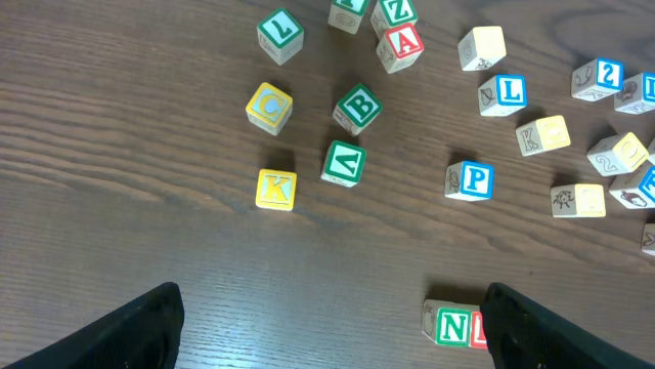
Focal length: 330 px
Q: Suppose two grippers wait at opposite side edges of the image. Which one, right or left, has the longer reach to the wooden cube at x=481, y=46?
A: Left.
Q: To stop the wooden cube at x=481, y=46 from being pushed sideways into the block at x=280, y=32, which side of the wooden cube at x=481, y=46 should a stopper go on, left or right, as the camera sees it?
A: Left.
